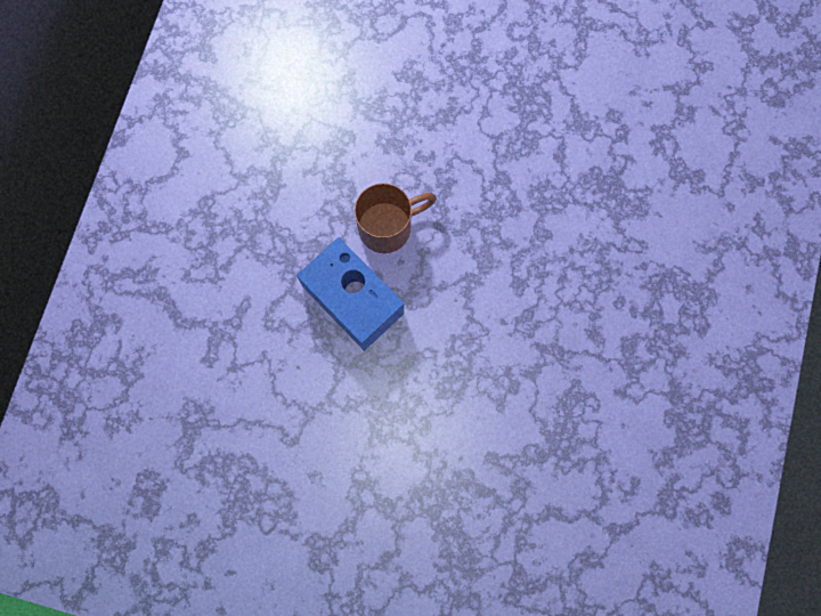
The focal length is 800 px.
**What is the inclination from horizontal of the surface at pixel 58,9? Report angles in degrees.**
about 90°

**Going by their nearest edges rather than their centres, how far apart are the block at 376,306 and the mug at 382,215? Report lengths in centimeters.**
about 2.8cm

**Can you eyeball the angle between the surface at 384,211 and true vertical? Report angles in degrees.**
about 90°

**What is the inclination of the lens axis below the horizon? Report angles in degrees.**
about 78°

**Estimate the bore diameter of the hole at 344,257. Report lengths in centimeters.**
about 1.5cm

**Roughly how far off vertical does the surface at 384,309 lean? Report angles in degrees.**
about 89°

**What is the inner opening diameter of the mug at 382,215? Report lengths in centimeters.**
about 7.6cm

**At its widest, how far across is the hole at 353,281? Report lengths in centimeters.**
about 3.3cm

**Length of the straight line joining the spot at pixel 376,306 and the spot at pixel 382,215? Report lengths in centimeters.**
about 16.5cm

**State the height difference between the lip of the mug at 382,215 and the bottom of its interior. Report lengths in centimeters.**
about 7.9cm

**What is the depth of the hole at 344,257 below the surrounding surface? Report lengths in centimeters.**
about 1.6cm

